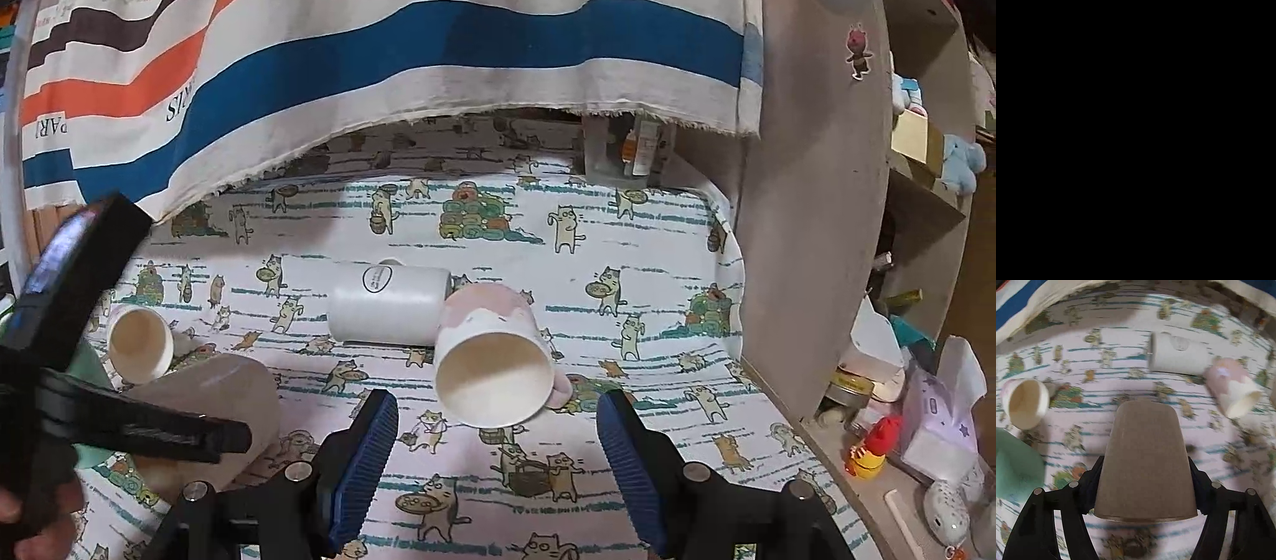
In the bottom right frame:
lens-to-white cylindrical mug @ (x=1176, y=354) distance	20.0 cm
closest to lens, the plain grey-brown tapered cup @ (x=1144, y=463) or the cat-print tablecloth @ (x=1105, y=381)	The plain grey-brown tapered cup
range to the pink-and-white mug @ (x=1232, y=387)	16.1 cm
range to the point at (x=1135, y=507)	6.2 cm
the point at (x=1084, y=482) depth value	7.6 cm
